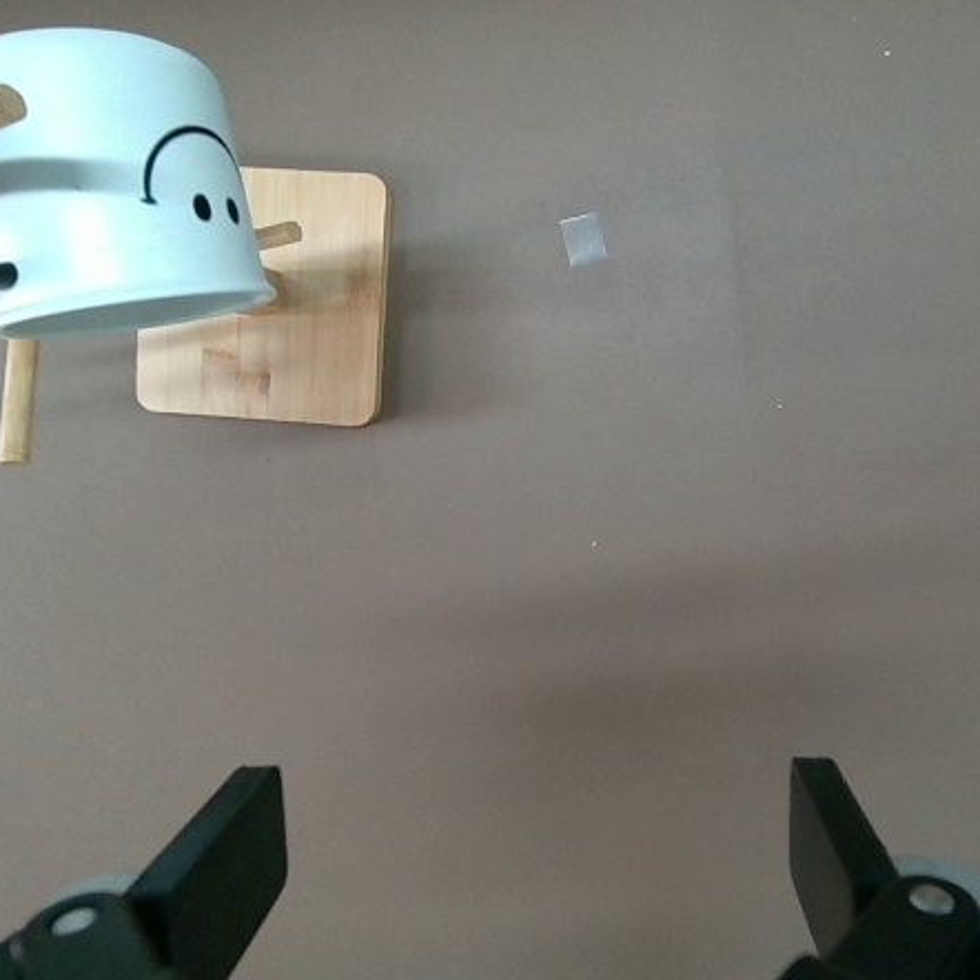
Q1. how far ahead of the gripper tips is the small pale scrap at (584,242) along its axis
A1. 393mm.

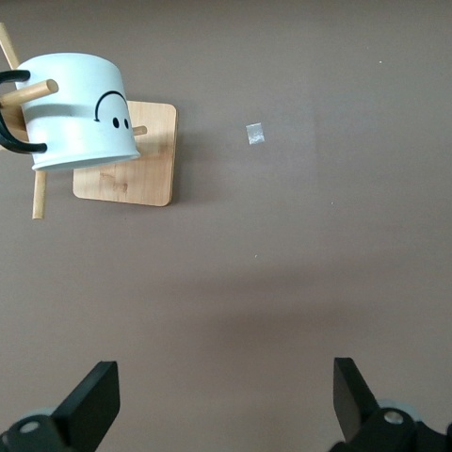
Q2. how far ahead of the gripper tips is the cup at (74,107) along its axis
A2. 148mm.

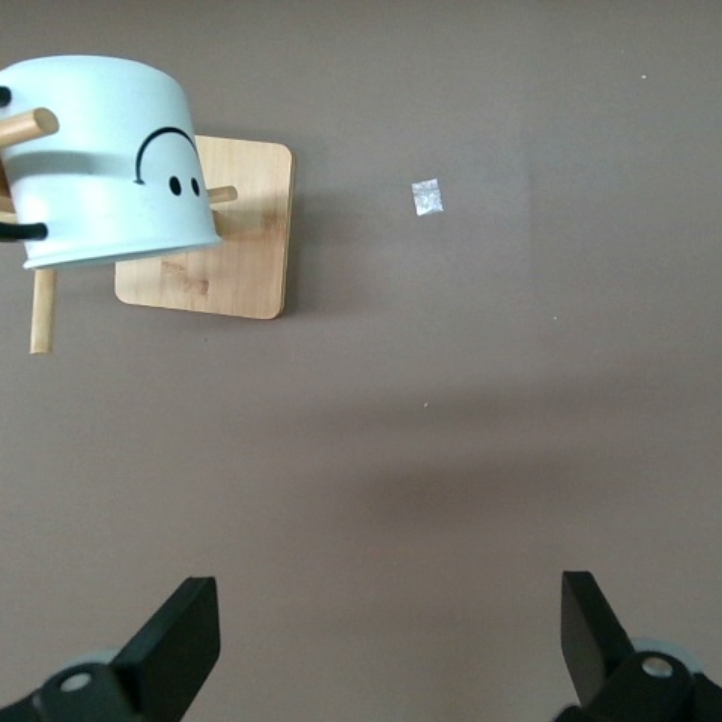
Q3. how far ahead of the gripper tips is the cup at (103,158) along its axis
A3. 111mm.

